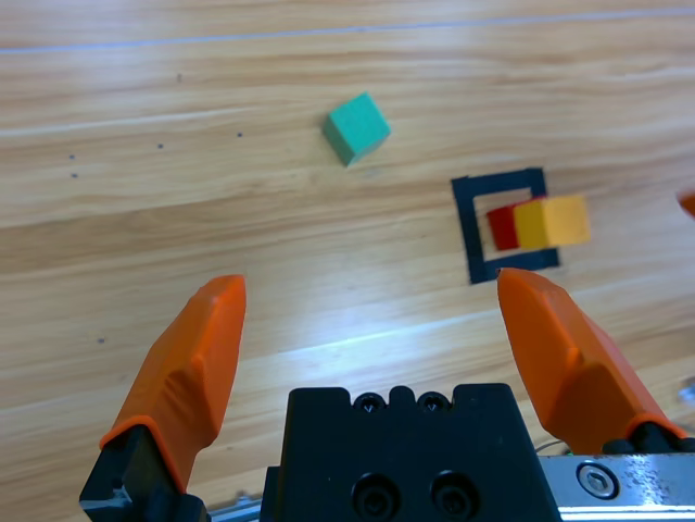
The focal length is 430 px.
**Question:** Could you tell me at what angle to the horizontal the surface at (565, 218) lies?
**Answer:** 1 deg.

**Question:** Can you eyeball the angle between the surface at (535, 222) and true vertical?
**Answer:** 3 deg.

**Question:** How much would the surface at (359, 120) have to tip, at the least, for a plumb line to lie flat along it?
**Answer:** 89 deg.

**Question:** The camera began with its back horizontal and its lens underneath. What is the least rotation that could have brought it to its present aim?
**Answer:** 12 deg.

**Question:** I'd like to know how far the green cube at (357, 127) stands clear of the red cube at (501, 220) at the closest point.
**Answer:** 124mm.

